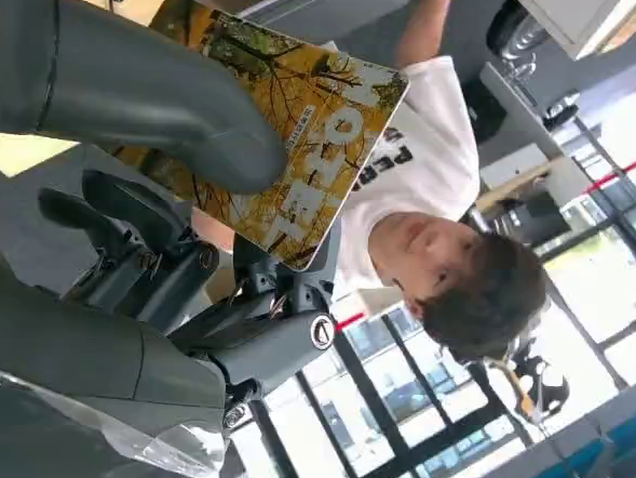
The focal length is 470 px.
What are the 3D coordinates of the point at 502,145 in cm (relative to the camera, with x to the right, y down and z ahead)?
(96.5, -49.3, 254.7)

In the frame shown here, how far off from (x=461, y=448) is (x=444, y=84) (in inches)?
172.44

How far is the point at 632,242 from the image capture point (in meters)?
4.828

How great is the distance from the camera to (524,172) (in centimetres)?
245.4

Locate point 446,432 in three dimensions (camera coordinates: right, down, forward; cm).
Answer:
(120.4, 182.9, 453.4)

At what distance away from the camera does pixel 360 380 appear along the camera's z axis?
4750 mm

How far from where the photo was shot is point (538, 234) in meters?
2.747

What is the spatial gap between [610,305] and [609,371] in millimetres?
623

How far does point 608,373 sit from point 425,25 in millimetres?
4743

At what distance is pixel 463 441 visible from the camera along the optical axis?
448.4 centimetres

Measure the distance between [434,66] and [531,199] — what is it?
2.110 meters

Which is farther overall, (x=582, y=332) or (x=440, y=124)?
(x=582, y=332)

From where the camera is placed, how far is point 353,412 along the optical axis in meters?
4.665

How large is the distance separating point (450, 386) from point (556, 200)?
2.566 metres

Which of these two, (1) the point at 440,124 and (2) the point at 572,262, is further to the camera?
(2) the point at 572,262

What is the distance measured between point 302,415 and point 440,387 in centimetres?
137.5

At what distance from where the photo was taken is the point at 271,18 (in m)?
0.643

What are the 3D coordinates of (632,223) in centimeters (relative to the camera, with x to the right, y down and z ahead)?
(308.7, -15.5, 486.2)

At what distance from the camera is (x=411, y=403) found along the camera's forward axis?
15.283 ft

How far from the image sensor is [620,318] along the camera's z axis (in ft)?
15.321
